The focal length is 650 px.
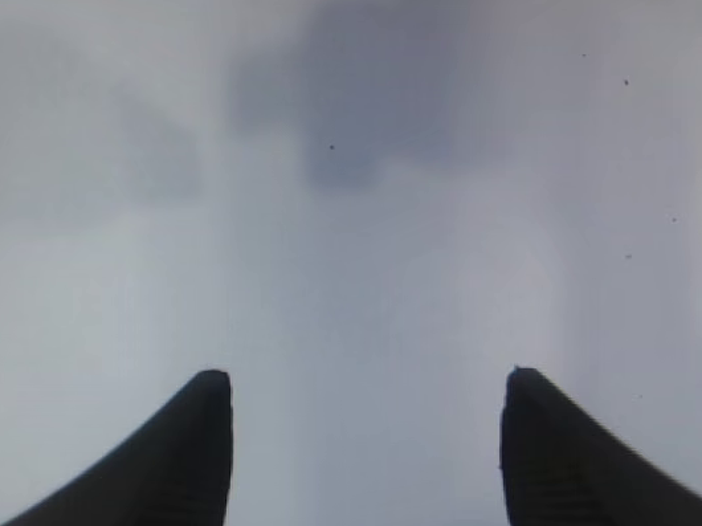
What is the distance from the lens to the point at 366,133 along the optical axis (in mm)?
229

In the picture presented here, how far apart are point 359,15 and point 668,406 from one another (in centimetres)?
20.4

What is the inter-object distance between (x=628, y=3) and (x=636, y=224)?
3.28 inches

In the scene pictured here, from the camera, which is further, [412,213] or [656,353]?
[656,353]

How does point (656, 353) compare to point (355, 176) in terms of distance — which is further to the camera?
point (656, 353)

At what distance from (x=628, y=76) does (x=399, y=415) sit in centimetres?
15.5

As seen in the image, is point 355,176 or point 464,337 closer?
point 355,176

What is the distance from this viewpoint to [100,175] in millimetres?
215

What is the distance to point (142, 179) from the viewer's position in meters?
0.218

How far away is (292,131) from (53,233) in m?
0.086

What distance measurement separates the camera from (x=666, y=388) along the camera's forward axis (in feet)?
0.907

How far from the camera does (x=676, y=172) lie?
0.841 feet

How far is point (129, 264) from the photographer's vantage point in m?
0.223

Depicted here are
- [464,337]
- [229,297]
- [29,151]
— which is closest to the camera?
[29,151]

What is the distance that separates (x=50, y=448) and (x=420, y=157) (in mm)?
165

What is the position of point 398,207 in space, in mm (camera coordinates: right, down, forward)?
(17, -20, 237)

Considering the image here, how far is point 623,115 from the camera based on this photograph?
0.810 ft

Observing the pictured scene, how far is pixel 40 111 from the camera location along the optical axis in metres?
0.208

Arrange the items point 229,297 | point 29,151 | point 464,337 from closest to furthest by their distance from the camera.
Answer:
point 29,151, point 229,297, point 464,337

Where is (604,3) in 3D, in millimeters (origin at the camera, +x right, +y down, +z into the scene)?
(93, -95, 236)

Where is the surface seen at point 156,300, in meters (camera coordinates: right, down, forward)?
(-0.067, 0.013, 0.227)

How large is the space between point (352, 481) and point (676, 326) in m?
0.147

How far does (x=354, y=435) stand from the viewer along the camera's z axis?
25.2 cm
